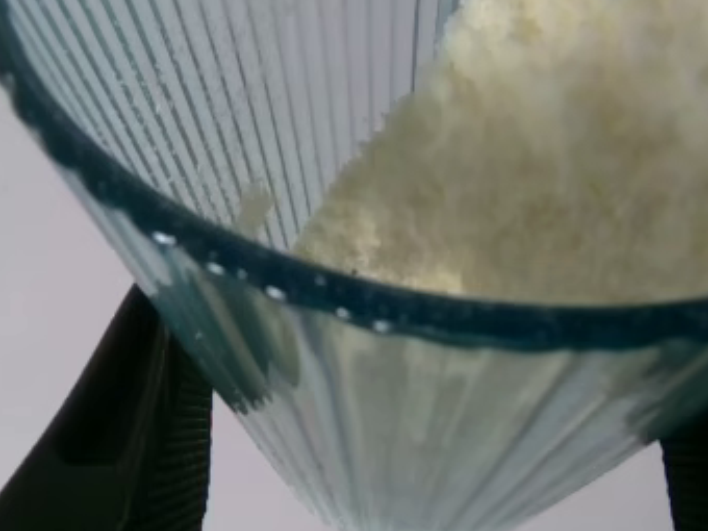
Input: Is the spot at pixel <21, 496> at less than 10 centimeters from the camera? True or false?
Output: true
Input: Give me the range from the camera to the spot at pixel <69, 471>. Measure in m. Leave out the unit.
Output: 0.075
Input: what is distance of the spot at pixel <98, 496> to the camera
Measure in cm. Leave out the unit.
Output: 7.4
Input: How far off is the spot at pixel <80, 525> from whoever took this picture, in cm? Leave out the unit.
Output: 7.1
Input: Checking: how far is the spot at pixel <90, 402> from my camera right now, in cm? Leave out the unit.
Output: 8.3
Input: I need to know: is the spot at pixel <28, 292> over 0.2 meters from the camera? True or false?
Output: true
